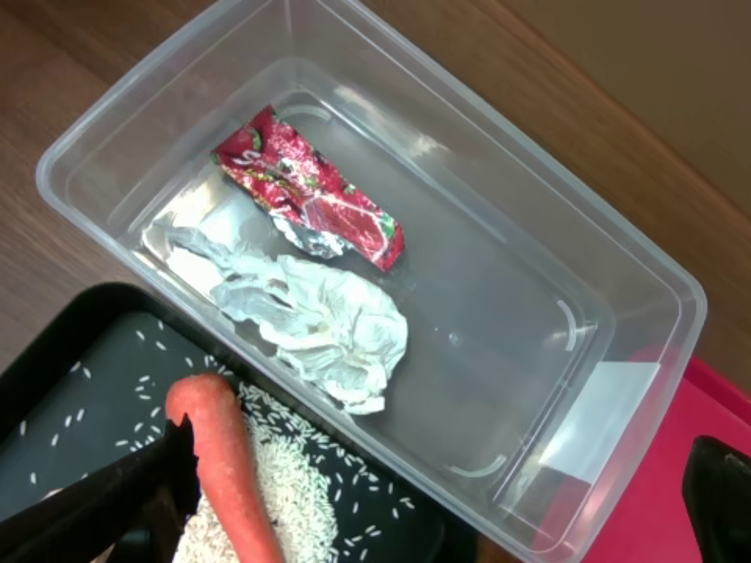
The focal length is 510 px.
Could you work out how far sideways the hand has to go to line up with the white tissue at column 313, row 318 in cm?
7.8 cm left
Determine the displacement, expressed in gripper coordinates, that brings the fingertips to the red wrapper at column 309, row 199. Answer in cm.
9.0 cm left, 2.8 cm down, 26.2 cm forward
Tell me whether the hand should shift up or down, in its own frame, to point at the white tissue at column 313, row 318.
down
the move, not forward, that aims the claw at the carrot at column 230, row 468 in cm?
11.8 cm left, 14.5 cm down
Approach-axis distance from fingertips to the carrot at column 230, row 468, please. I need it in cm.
13.7 cm
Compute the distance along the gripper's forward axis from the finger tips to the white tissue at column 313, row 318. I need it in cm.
19.8 cm
